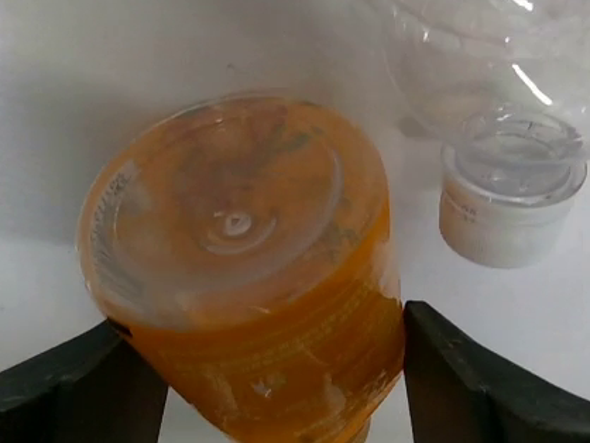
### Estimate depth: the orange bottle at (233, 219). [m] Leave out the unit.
0.108

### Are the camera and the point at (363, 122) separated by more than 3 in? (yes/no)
yes

